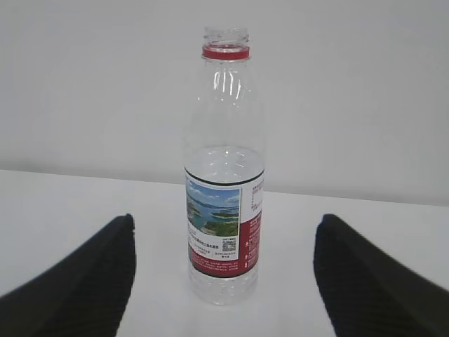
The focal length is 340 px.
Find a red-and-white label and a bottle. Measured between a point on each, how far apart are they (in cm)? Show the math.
Red-and-white label: at (223, 213), depth ≈ 25.3 cm
Bottle: at (225, 135), depth ≈ 23.8 cm
Gap in the image plane ≈ 5.7 cm
Depth gap = 25.3 − 23.8 = 1.5 cm
Straight-line distance = √(gap in the image plane² + depth gap²) = √(5.7² + 1.5²) = 5.9 cm
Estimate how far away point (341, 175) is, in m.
0.469
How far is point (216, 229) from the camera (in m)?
0.260
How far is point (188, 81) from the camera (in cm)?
43.4
